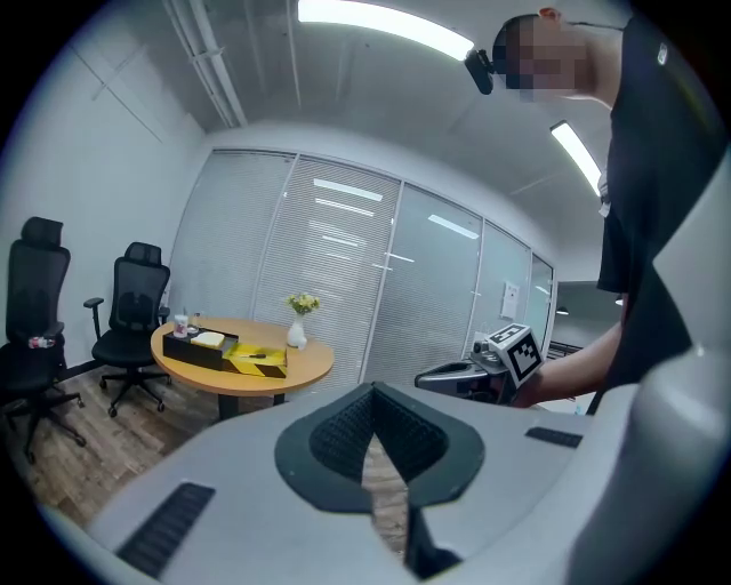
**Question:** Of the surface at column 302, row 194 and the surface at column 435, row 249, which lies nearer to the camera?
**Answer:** the surface at column 302, row 194

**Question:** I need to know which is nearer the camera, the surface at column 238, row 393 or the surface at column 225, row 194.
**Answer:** the surface at column 238, row 393

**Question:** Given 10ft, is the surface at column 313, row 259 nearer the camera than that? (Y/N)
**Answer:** Y

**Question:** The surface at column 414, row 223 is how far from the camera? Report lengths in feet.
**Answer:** 5.4ft

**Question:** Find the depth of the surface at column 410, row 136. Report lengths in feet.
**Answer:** 5.4ft

